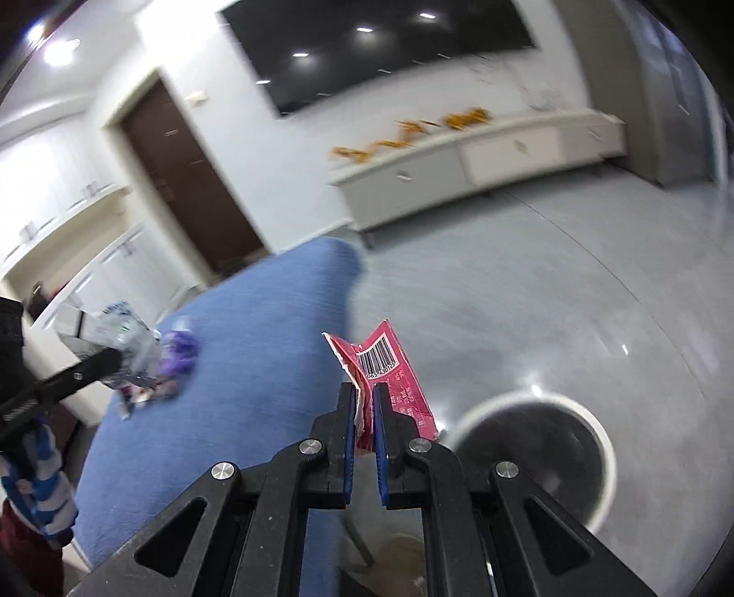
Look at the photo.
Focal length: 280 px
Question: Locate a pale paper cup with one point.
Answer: The camera can't see the pale paper cup from here.

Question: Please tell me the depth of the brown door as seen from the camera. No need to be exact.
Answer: 190 centimeters

